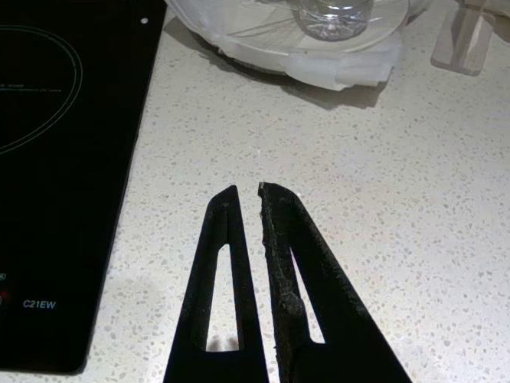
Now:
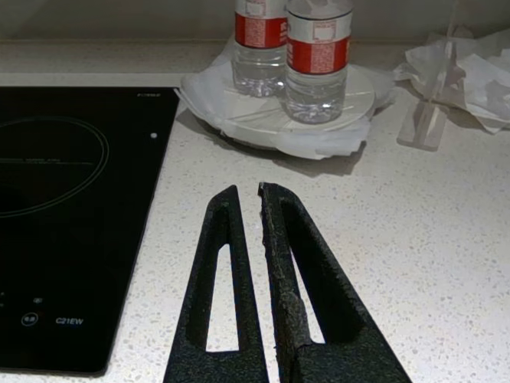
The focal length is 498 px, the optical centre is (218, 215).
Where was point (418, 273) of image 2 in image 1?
[453, 240]
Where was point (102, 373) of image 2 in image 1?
[80, 370]
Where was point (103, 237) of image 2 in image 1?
[78, 192]
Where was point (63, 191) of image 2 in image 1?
[28, 129]
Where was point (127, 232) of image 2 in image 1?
[106, 184]
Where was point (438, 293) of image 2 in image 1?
[476, 267]
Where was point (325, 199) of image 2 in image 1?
[344, 140]
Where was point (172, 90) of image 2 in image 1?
out of view
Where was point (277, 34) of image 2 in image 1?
out of view
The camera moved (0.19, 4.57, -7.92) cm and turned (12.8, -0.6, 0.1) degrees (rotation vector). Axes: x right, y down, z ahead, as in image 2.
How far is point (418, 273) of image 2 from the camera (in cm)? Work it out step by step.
Match in image 1: (453, 240)
Lens distortion: small
With the camera's turn undone = (453, 240) rotated by (-12.8, 0.6, -0.1) degrees = (468, 355)
Shift in y = 355 - 273 = 82 px
Pixels from centre = 355 - 215 = 140 px
Depth = (focal length * move down - pixels from centre * move ahead) / shift = (498 * 4.57 - 140 * (-7.92)) / 82 = (2275.86 - (-1108.8)) / 82 = 3384.66 / 82 = 41.3 cm
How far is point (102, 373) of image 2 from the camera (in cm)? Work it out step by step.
Match in image 1: (80, 370)
Lens distortion: small
With the camera's turn undone = (80, 370) rotated by (-12.8, 0.6, -0.1) degrees = (72, 503)
Shift in y = 503 - 373 = 130 px
Pixels from centre = 503 - 215 = 288 px
Depth = (focal length * move down - pixels from centre * move ahead) / shift = (498 * 4.57 - 288 * (-7.92)) / 130 = (2275.86 - (-2280.96)) / 130 = 4556.82 / 130 = 35.1 cm
